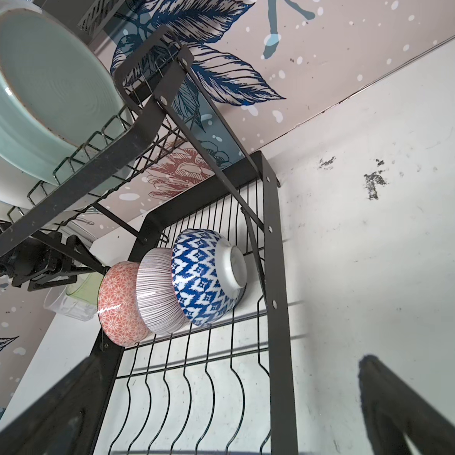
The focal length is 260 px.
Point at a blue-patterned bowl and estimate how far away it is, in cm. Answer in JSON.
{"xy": [209, 267], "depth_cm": 28.5}
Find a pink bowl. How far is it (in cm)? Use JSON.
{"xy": [124, 327], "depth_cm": 34.5}
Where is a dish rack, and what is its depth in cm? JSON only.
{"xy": [147, 407], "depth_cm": 32.7}
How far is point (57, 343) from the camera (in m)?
0.608
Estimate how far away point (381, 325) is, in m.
0.244
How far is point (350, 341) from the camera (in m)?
0.251
